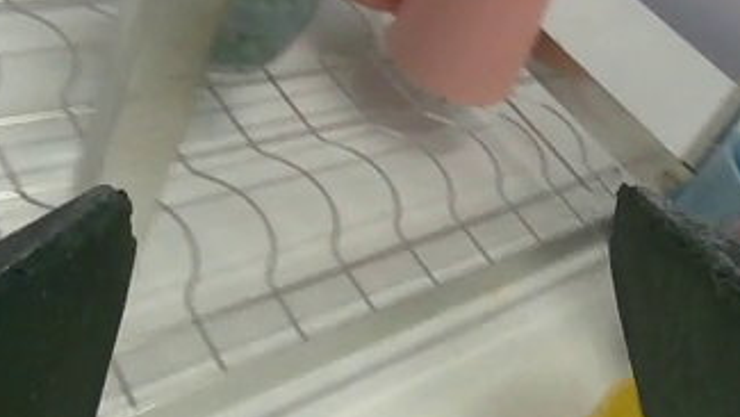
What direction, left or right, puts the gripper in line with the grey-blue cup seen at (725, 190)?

Right.

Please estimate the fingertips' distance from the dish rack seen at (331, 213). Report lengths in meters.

0.344 meters.

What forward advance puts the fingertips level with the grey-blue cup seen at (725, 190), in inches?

8.0 inches.

